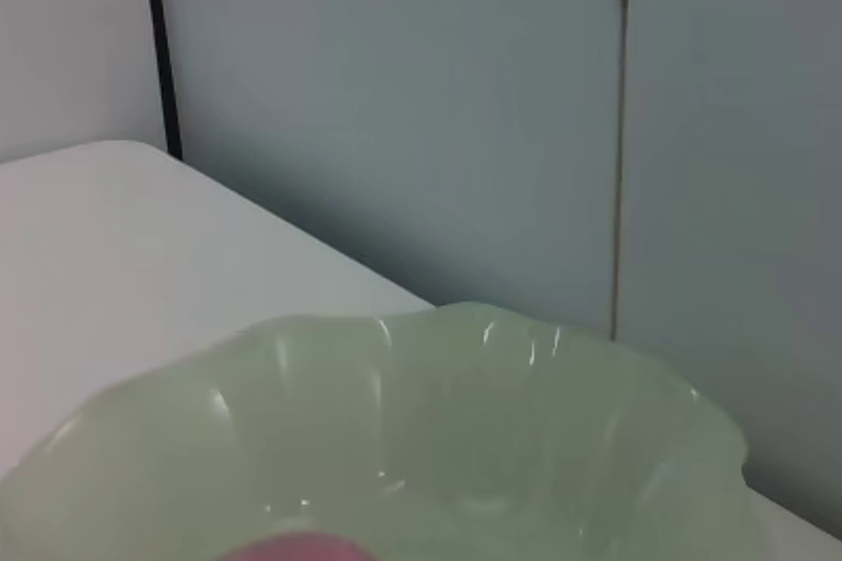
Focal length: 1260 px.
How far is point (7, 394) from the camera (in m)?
0.50
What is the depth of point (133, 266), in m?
0.60
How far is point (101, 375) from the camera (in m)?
0.51
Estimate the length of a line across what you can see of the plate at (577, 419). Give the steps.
True span ≈ 20.7 cm
Edge pixels: (1, 485), (744, 485)
Apparent span = 744 − 1 = 743 px
